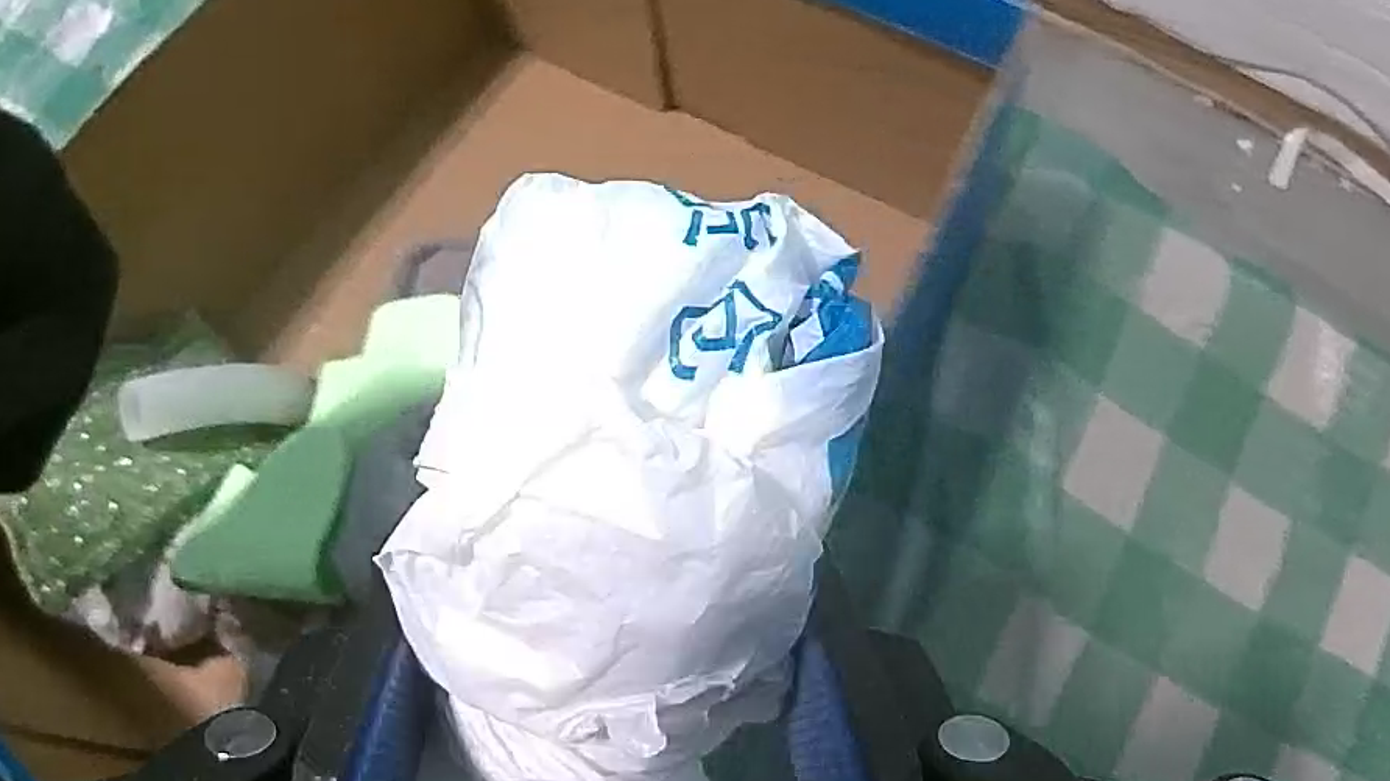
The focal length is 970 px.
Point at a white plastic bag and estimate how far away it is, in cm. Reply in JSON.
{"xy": [666, 370], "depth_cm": 8.7}
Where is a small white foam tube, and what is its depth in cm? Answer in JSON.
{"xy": [234, 392], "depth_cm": 29.2}
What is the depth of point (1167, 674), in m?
0.245
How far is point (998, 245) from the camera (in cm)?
30.3
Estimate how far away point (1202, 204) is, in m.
0.719
